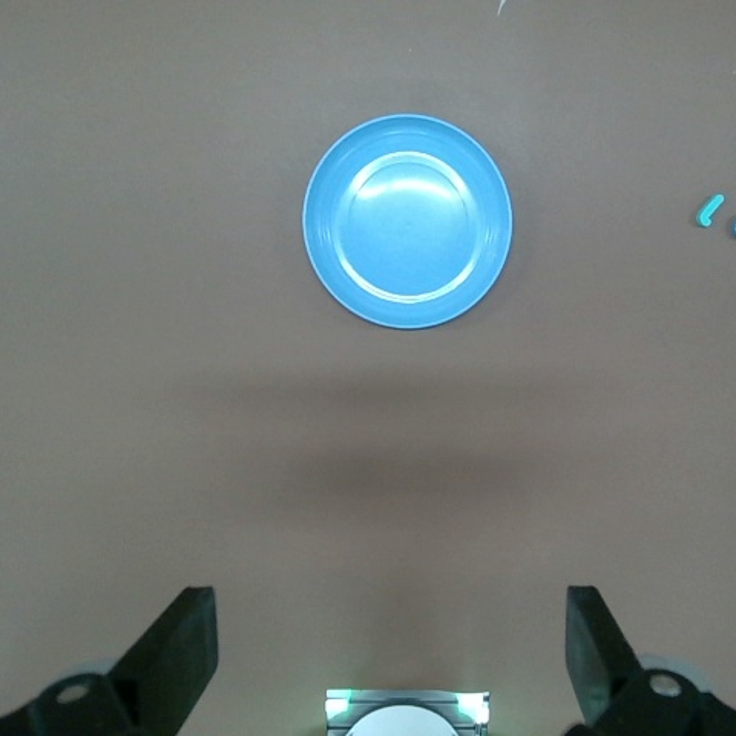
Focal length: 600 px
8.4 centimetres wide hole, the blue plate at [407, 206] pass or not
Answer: no
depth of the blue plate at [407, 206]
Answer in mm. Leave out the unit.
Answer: 573
